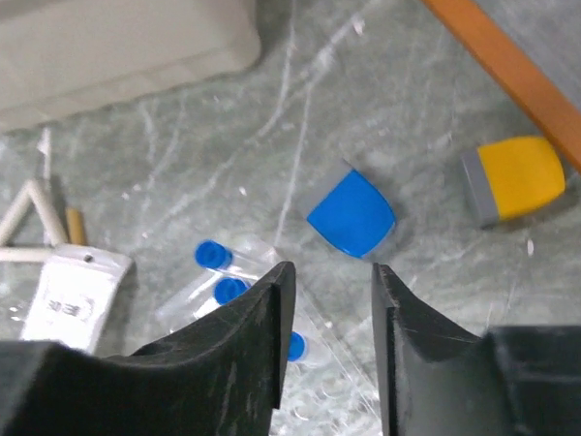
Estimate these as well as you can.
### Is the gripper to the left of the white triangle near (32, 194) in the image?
no

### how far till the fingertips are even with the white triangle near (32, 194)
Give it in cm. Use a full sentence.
The along-axis distance from the fingertips to the white triangle near (32, 194) works out to 13.1cm.

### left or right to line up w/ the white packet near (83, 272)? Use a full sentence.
The white packet near (83, 272) lies to the gripper's left.

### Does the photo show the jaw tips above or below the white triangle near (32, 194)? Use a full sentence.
The jaw tips appear below the white triangle near (32, 194) in the photo.

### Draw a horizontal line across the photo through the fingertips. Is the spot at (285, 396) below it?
Yes.

